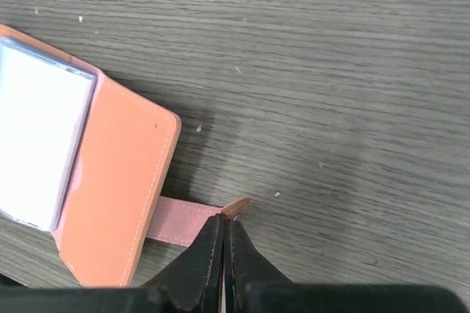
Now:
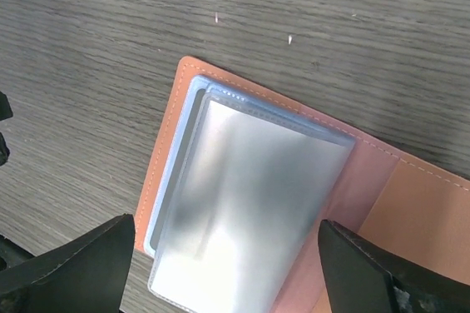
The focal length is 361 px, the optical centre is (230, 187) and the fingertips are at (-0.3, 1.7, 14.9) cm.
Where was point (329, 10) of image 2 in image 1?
out of view
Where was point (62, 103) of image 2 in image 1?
out of view
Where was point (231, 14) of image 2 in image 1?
[45, 6]
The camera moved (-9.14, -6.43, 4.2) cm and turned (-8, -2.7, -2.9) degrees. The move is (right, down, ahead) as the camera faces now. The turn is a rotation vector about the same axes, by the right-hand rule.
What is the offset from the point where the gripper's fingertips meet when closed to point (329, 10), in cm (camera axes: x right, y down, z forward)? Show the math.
Same point in image 1: out of view, so can't triangulate
Depth ≈ 13.4 cm
Right of the camera = (x − centre x) × depth / focal length = (329 − 230) × 13.4 / 361 = 3.7 cm
Down from the camera = (y − centre y) × depth / focal length = (10 − 187) × 13.4 / 361 = -6.6 cm
Offset = (right, down, depth) − fingertips = (3.7, -6.6, 13.4) − (-0.3, 1.7, 14.9) = (4.0, -8.3, -1.5) cm
Between the fingers? no
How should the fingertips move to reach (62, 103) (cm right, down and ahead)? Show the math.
Same point in image 1: out of view, so can't triangulate
Depth ≈ 20.7 cm
Right of the camera = (x − centre x) × depth / focal length = (62 − 230) × 20.7 / 361 = -9.6 cm
Down from the camera = (y − centre y) × depth / focal length = (103 − 187) × 20.7 / 361 = -4.8 cm
Offset = (right, down, depth) − fingertips = (-9.6, -4.8, 20.7) − (-0.3, 1.7, 14.9) = (-9.3, -6.5, 5.8) cm
Between the fingers? no
